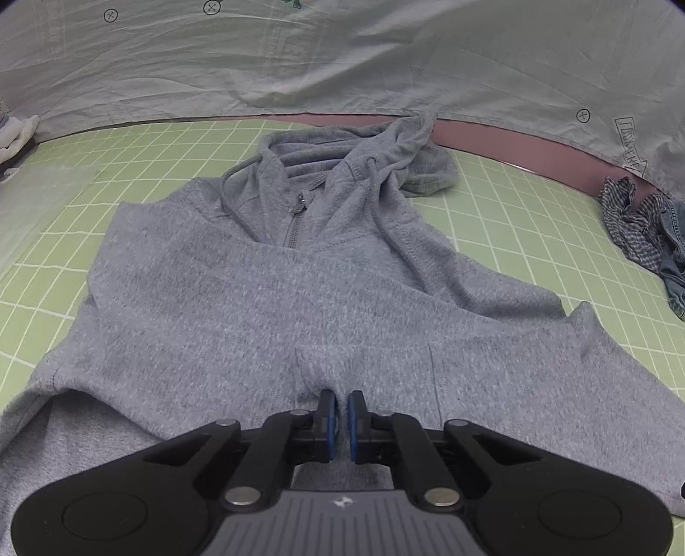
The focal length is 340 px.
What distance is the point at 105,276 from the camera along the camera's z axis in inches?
7.21

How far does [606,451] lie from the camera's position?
161mm

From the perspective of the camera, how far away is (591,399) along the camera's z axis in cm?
19.2

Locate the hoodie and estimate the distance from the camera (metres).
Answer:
(270,305), 0.199 metres

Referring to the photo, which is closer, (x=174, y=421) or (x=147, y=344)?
(x=174, y=421)

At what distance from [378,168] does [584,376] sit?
0.242 meters

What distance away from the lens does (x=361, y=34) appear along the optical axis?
1.173ft

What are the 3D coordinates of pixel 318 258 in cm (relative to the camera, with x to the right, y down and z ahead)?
(-1.6, -1.3, 21.7)

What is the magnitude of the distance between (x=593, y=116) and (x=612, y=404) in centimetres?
46.0

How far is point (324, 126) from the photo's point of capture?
0.437m

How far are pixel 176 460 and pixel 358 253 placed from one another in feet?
0.577

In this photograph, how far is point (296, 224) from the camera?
0.258m

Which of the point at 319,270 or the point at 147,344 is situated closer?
the point at 147,344

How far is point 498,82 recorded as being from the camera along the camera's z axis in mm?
391

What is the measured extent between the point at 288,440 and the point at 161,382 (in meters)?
0.108

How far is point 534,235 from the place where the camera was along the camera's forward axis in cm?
32.7

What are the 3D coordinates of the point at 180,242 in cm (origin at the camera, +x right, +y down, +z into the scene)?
(-10.6, -2.6, 20.4)

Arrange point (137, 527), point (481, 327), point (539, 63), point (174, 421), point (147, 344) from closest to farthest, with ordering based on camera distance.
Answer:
point (137, 527)
point (174, 421)
point (147, 344)
point (481, 327)
point (539, 63)
